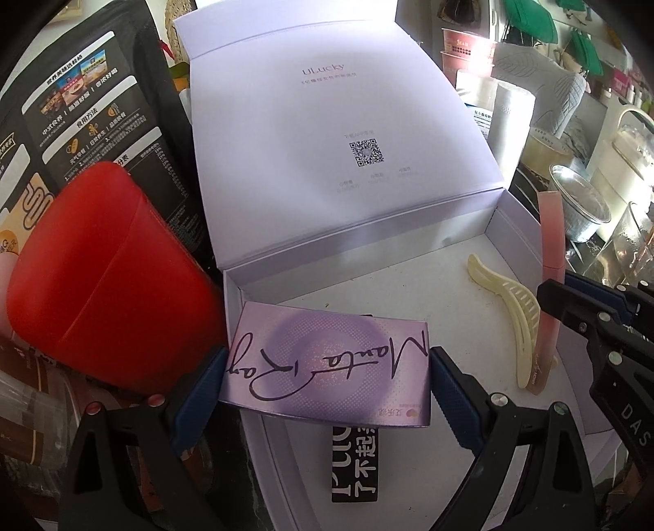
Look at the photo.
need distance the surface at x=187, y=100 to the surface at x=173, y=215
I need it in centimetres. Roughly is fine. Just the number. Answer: 11
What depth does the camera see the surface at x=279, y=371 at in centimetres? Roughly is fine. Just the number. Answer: 10
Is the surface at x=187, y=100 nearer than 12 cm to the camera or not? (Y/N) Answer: N
